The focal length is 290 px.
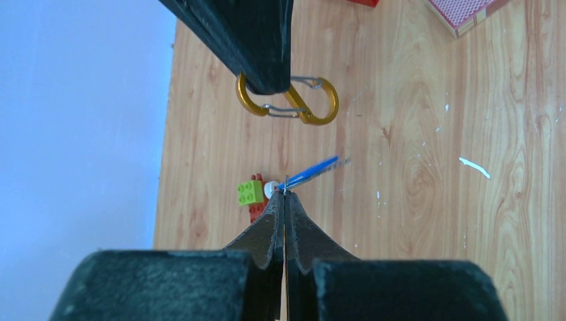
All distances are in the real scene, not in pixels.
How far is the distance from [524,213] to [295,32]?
38.4 cm

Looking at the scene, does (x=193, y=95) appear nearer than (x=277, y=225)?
No

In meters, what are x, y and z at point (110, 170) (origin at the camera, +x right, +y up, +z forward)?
(-0.362, -0.014, 0.583)

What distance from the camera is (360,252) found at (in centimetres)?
36.0

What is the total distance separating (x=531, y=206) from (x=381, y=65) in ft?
0.733

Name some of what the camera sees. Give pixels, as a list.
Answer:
- keyring (299, 108)
- blue key (310, 174)

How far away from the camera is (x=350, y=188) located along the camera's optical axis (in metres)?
0.376

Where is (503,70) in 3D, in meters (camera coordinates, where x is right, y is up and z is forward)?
(0.221, 0.095, 0.293)

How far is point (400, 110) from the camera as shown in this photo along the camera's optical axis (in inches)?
13.76

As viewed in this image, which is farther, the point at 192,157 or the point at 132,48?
the point at 132,48

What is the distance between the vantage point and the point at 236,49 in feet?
0.349

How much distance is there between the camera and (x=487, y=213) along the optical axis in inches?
11.33

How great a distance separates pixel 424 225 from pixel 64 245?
603 millimetres

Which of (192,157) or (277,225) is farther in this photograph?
(192,157)

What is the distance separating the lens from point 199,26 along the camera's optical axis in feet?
0.365

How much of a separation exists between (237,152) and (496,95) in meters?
0.373

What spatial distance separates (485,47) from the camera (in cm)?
30.4

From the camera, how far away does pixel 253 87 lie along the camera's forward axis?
0.386 ft
